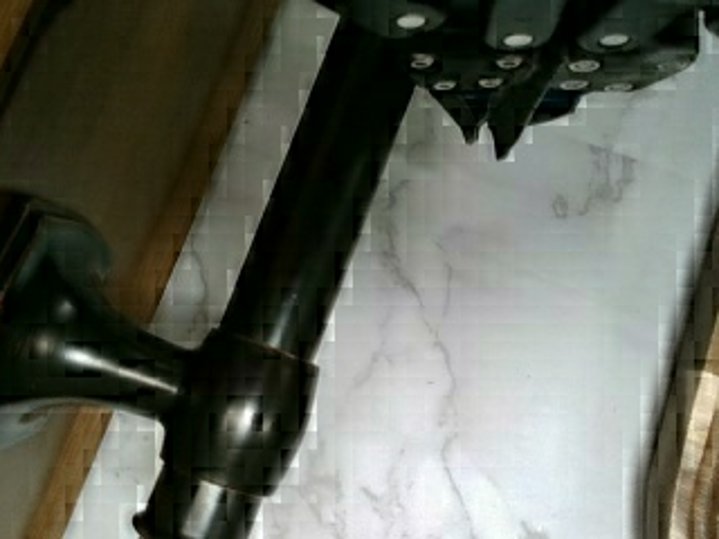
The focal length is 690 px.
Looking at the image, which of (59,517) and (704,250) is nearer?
(59,517)

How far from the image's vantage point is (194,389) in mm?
119

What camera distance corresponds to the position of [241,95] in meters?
0.234

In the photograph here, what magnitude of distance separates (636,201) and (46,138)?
0.610ft

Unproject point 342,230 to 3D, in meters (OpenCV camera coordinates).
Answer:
(-0.003, -0.007, 0.126)

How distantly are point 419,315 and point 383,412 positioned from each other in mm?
33

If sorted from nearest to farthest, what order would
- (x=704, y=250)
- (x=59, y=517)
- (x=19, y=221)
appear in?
(x=19, y=221) → (x=59, y=517) → (x=704, y=250)

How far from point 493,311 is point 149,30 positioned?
0.442 ft

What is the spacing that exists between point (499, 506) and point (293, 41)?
0.168 meters

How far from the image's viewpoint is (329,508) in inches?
8.42

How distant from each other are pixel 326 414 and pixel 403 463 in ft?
0.093

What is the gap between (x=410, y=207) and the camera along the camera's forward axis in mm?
231

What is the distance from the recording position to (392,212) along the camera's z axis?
231 millimetres

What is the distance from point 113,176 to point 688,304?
0.592ft

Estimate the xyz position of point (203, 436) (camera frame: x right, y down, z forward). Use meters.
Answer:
(-0.026, 0.028, 0.117)

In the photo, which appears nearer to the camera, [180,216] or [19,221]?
[19,221]

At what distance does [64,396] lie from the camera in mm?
119

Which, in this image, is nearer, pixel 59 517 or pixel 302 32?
pixel 59 517

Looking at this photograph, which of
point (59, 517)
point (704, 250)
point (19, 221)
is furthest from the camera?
point (704, 250)

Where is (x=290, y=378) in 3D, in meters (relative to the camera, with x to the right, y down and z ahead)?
(-0.012, 0.019, 0.121)

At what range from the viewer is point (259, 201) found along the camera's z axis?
23.0 cm

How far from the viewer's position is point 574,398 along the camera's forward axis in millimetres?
222

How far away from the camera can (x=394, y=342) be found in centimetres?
22.3
